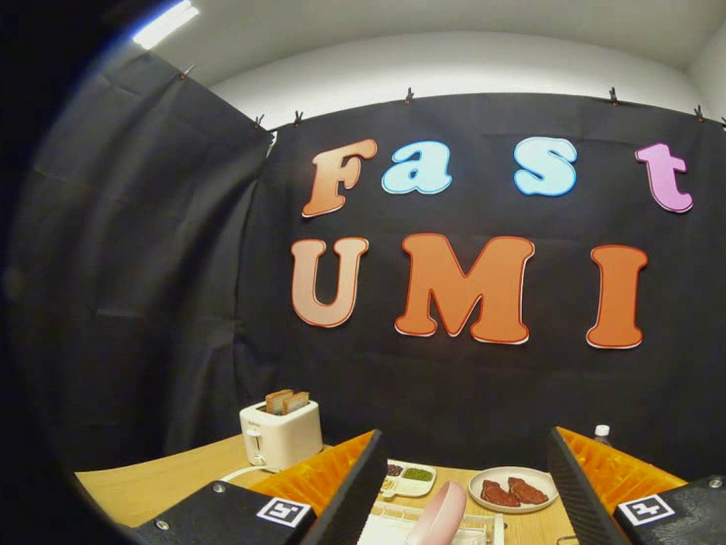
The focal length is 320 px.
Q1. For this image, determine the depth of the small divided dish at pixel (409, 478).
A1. Approx. 52.3 centimeters

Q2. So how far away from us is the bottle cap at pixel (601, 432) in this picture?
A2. Approx. 38.8 centimeters

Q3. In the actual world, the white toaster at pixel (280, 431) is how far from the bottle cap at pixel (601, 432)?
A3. Approx. 60.9 centimeters

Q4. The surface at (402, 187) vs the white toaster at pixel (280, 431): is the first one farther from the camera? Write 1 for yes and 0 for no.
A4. 1

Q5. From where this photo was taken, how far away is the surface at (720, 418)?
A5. Approx. 32.3 centimeters

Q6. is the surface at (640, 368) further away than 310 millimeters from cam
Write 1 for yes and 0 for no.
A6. 1

